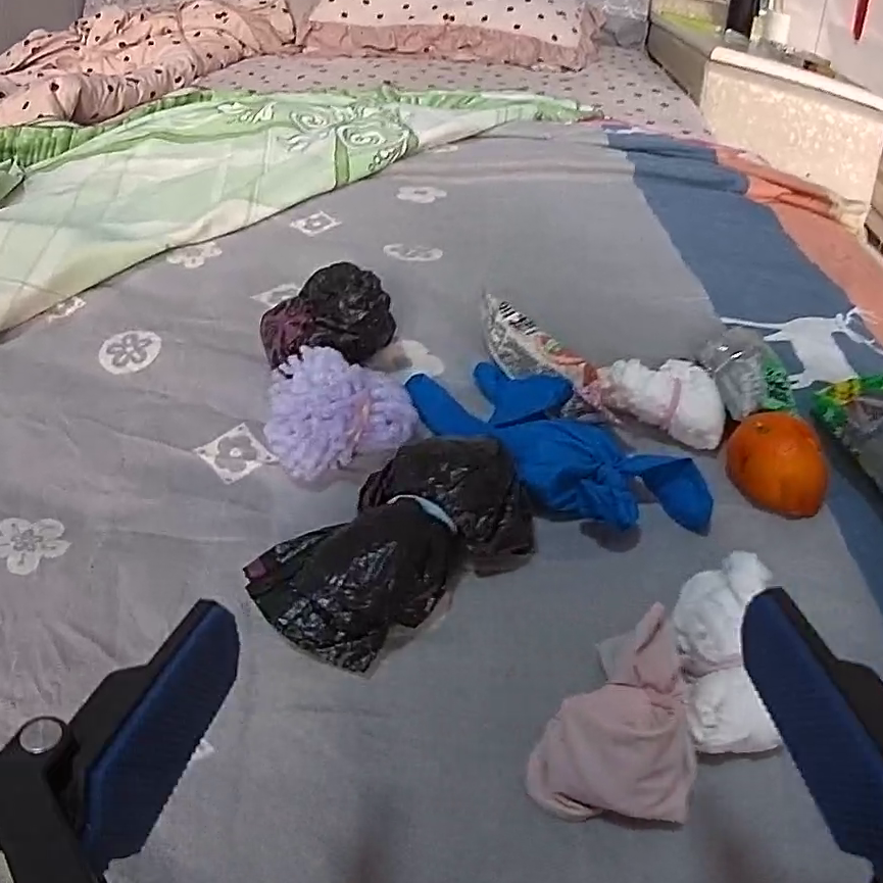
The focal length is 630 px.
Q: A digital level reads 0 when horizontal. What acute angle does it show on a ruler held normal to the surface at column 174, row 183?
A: about 85 degrees
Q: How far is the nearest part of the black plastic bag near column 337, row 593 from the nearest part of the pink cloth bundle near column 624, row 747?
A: about 5.0 cm
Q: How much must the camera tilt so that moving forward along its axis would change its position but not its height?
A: about 43 degrees
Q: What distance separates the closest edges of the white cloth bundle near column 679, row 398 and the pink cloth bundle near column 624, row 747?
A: about 13.3 cm
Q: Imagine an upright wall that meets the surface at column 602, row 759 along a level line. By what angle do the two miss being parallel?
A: about 38 degrees
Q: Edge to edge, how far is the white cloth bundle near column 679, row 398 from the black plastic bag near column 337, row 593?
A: about 9.3 cm
